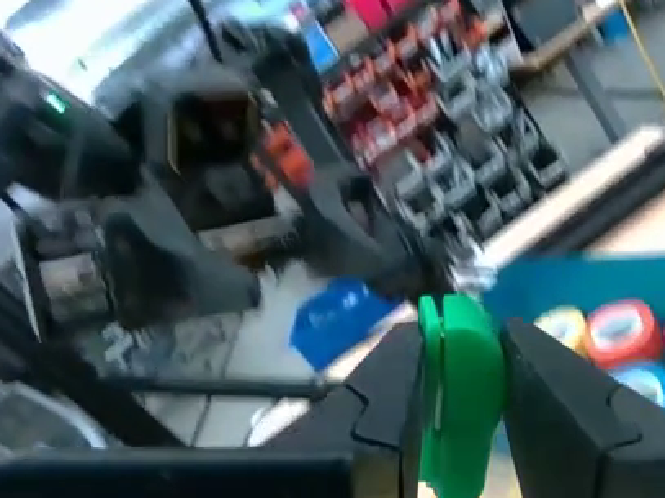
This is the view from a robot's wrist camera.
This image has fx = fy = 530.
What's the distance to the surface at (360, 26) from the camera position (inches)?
The depth is 81.5 inches.

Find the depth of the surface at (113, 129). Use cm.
Looks like 31.9 centimetres.

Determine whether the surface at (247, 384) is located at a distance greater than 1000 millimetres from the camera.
no

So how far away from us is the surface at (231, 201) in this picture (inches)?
It's 11.3 inches away.

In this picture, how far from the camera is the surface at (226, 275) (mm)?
The surface at (226, 275) sits about 214 millimetres away.

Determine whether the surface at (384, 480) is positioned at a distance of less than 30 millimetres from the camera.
no

